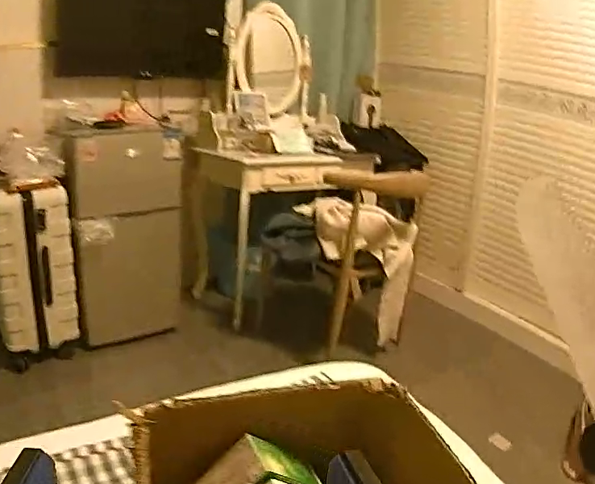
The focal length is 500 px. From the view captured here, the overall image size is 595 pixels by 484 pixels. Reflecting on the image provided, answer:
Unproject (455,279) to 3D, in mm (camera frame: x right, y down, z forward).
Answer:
(809, 164, 2456)

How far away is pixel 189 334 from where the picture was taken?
1898 mm

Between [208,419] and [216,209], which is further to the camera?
[216,209]

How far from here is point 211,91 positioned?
6.934 feet

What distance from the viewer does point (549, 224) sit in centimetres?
16.1

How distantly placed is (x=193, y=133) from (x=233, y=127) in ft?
0.621

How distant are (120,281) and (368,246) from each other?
88.1cm

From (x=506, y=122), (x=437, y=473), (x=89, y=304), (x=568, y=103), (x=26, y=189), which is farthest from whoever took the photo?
(x=506, y=122)

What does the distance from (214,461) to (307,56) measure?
2.177m

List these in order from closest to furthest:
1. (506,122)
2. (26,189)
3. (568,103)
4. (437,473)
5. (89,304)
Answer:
(437,473) < (26,189) < (89,304) < (568,103) < (506,122)

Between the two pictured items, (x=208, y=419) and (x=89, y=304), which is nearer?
(x=208, y=419)

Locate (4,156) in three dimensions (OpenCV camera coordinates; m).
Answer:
(-0.948, -0.321, 1.440)

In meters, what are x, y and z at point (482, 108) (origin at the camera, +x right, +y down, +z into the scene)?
(0.891, -0.647, 2.196)

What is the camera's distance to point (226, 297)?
2225 mm

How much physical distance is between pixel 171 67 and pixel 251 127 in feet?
1.384

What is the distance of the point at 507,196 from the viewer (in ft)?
7.115

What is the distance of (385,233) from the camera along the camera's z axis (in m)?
1.728

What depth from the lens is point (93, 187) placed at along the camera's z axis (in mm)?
1545

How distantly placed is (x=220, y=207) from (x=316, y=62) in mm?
914

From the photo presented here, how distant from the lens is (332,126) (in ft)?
7.726

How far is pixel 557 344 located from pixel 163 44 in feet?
6.874

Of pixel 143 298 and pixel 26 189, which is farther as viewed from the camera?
pixel 143 298

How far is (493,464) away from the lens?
53.17 inches
